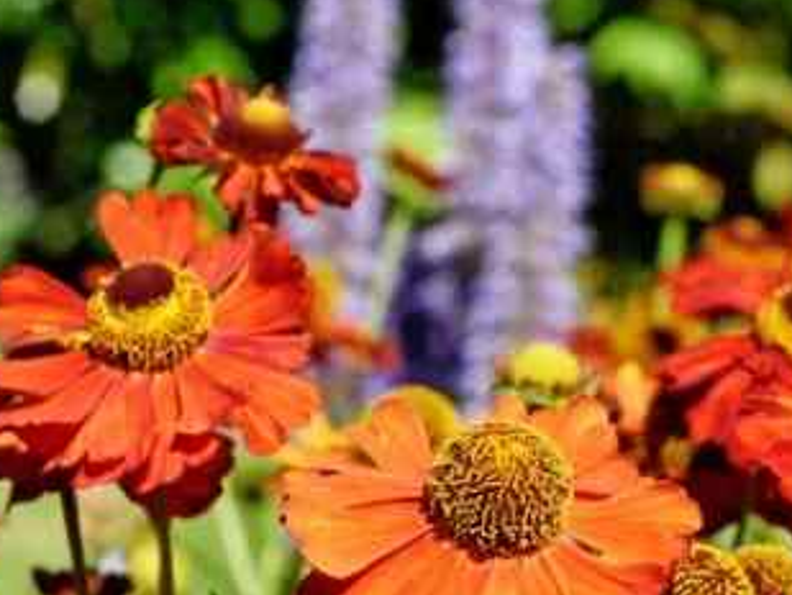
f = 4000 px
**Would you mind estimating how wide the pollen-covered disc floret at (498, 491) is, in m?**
0.018 m

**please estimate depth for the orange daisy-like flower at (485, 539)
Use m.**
0.504 m

